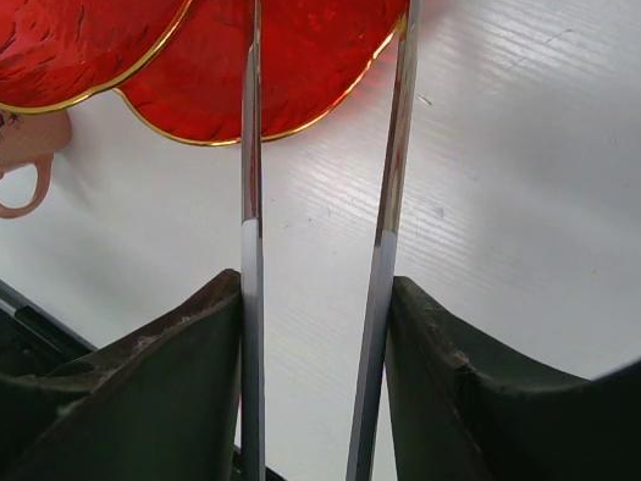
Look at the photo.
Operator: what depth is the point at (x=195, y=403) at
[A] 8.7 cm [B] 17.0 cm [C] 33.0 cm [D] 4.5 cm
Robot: [A] 8.7 cm
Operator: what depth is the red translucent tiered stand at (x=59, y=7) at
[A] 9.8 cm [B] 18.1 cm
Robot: [B] 18.1 cm
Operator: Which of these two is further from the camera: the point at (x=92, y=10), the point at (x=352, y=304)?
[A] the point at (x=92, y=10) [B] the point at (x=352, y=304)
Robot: [B] the point at (x=352, y=304)
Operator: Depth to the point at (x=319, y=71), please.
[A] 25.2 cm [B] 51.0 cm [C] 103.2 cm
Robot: [A] 25.2 cm
